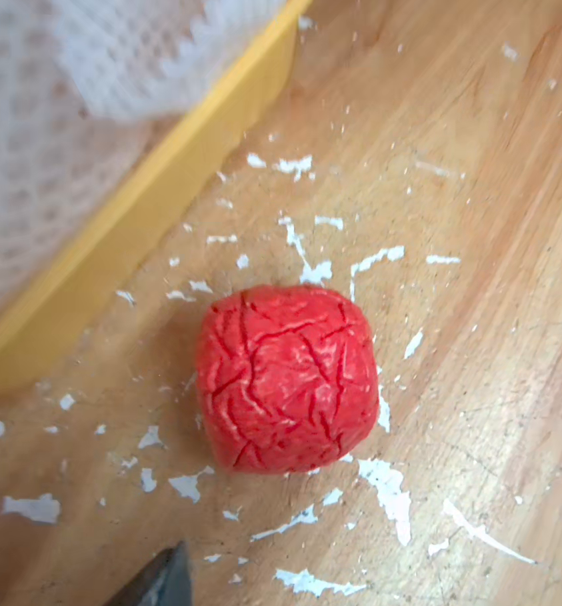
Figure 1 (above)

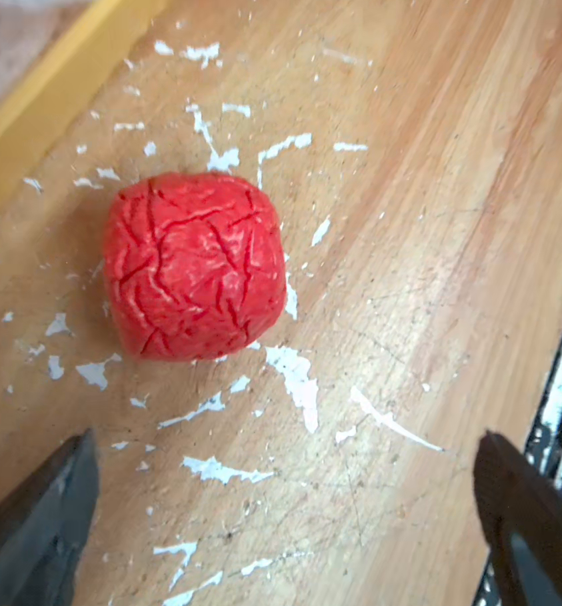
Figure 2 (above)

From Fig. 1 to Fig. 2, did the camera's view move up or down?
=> down
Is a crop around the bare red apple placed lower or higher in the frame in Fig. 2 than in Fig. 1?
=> higher
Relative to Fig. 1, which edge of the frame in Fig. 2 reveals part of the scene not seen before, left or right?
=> right
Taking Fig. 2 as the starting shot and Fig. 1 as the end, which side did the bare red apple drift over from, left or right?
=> left
